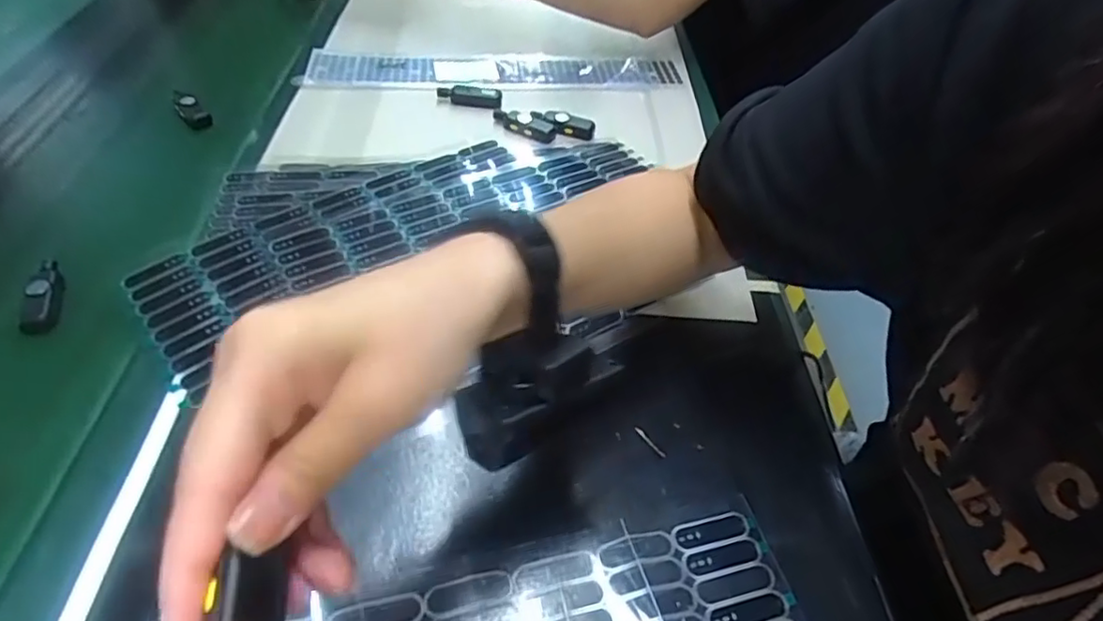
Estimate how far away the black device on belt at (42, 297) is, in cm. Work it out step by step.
Endpoints: (50, 260), (37, 335)
True size ≈ 4.7 cm
Size in pixels = √((50 - 37)² + (335 - 260)²) = 76 px
Focal length ≈ 630 px
Depth = focal length · true size / size in pixels = 630 · 4.7 / 76 = 39.0 cm
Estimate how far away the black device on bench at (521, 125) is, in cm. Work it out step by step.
Endpoints: (493, 111), (557, 134)
True size ≈ 5.8 cm
Size in pixels = √((557 - 493)² + (134 - 111)²) = 68 px
Depth = focal length · true size / size in pixels = 630 · 5.8 / 68 = 53.7 cm
